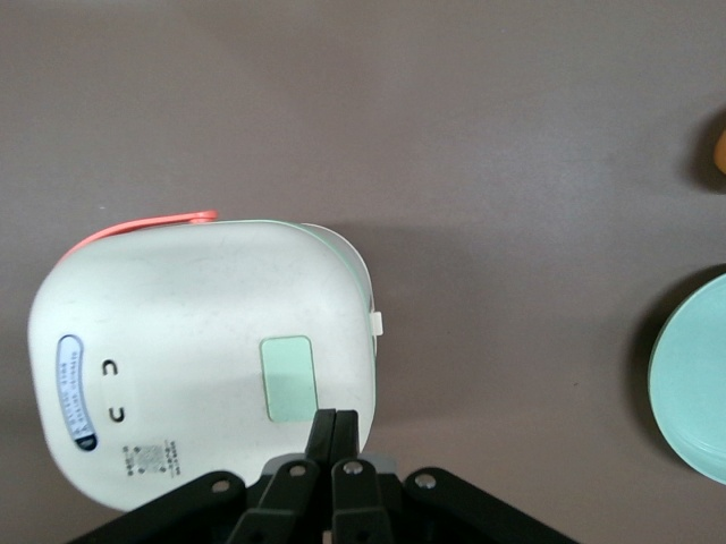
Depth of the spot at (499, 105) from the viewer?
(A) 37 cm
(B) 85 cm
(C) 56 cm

(A)

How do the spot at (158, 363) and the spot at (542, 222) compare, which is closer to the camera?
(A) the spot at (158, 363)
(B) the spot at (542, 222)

(A)

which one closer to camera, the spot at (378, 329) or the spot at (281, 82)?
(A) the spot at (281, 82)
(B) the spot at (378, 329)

(B)

